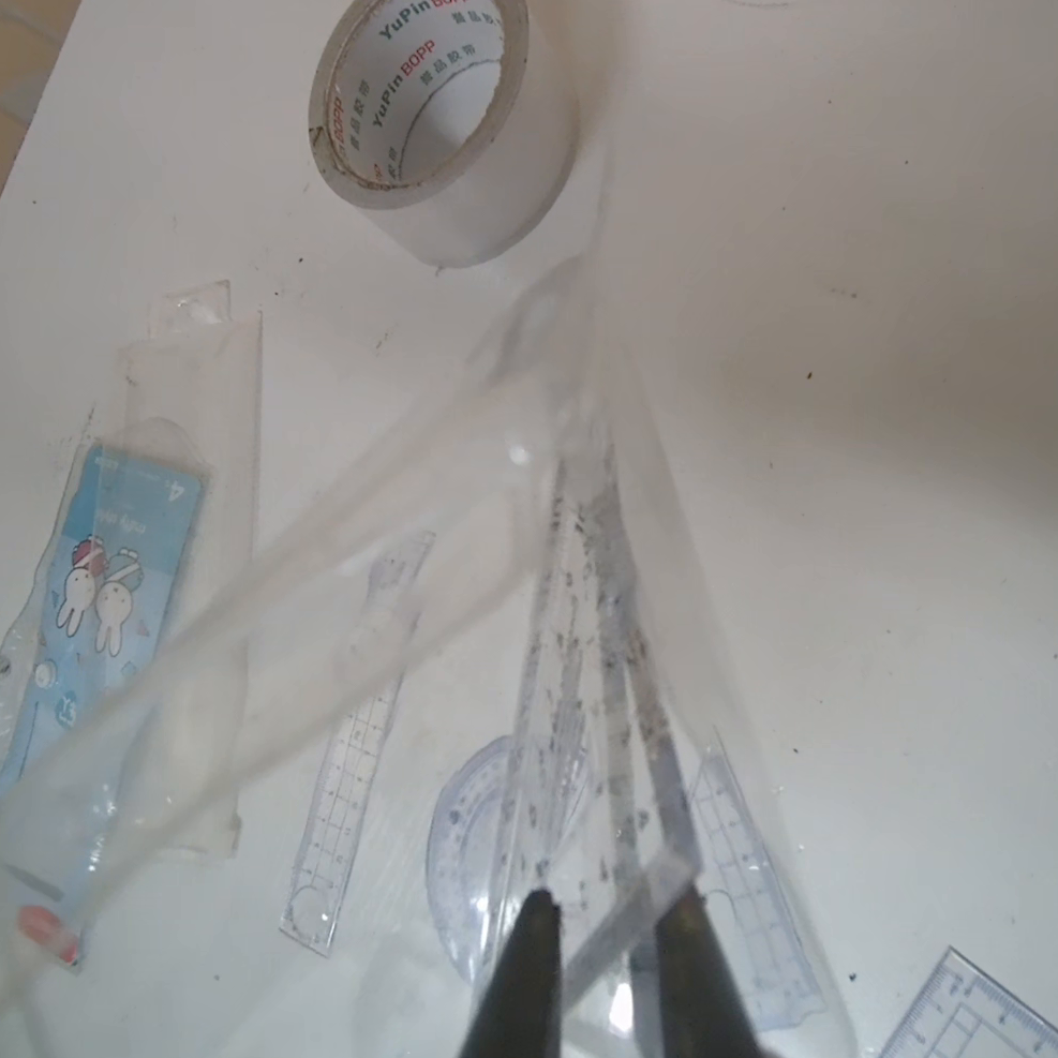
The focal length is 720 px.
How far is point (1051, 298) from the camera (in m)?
0.223
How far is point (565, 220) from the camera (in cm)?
28.9
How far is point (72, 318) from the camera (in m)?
0.391
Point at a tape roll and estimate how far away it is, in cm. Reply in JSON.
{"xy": [441, 98], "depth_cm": 31.4}
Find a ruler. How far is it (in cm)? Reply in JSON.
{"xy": [333, 825], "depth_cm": 28.9}
